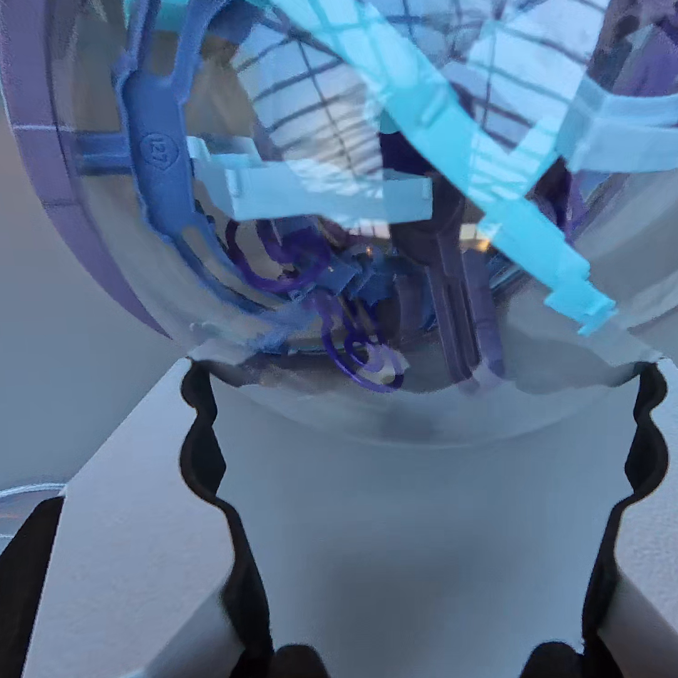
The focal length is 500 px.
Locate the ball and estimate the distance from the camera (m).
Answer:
[417,73], 0.075 m

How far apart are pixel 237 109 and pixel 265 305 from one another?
34mm

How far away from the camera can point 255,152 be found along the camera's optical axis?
89 millimetres

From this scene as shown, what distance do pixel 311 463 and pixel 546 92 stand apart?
0.15 m

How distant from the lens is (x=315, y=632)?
16.6 centimetres

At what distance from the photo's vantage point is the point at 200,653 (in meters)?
0.07

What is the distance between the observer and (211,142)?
0.299 feet

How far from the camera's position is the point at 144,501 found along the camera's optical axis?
8.7cm

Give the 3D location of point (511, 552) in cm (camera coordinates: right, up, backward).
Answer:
(6.2, -7.7, -16.6)

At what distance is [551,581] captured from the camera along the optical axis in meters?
0.16

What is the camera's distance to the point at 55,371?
217mm

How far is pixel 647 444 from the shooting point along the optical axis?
0.09 m

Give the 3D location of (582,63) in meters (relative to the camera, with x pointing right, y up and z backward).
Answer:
(0.037, 0.041, -0.073)
